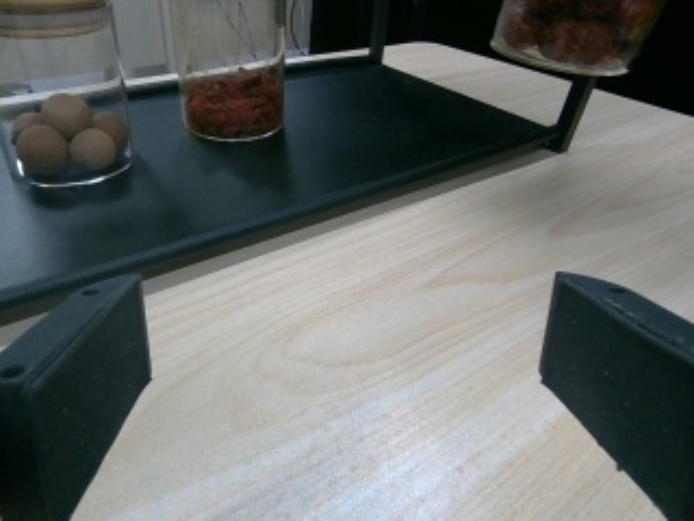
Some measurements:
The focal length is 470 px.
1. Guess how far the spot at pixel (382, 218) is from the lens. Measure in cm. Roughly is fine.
24 cm
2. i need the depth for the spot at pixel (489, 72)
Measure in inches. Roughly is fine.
19 in
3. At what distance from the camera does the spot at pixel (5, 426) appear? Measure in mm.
59 mm
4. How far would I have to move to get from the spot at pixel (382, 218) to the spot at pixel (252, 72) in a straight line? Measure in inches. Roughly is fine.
4 in
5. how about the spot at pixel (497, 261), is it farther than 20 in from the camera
No
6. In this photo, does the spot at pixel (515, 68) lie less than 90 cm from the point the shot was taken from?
Yes
